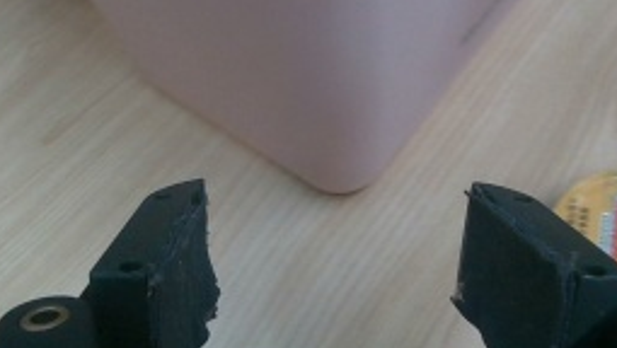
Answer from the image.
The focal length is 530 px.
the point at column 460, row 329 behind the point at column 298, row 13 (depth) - 62 mm
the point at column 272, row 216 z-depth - 233 mm
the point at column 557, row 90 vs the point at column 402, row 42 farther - the point at column 557, row 90
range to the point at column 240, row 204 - 238 mm
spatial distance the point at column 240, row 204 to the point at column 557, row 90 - 155 mm
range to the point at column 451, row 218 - 223 mm
